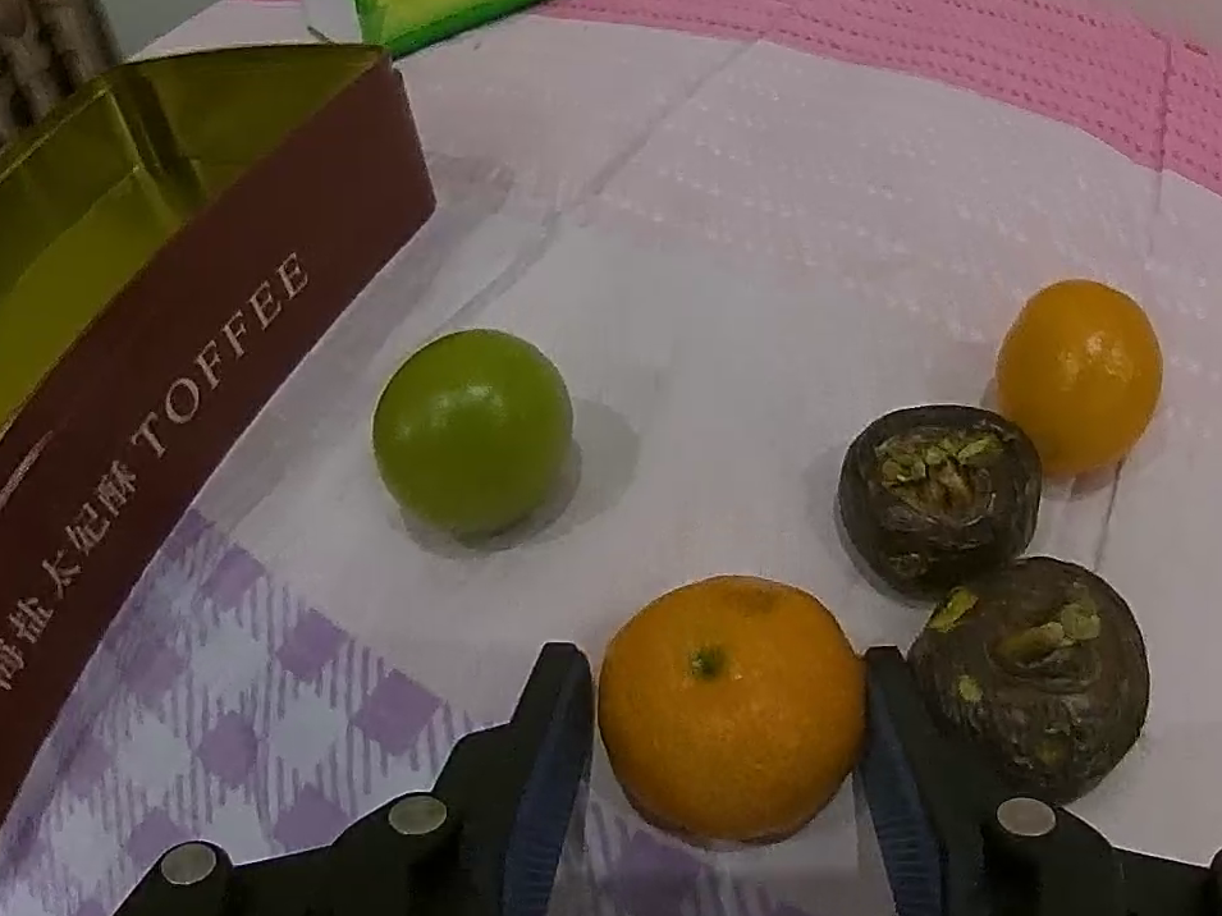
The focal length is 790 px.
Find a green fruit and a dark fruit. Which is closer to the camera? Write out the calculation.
Green fruit: pixel (474, 417), depth ≈ 12.8 cm
Dark fruit: pixel (1029, 659), depth ≈ 10.4 cm
Depths: 10.4 < 12.8
Answer: dark fruit
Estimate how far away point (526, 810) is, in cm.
8.1
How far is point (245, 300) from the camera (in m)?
0.156
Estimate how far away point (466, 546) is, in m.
0.146
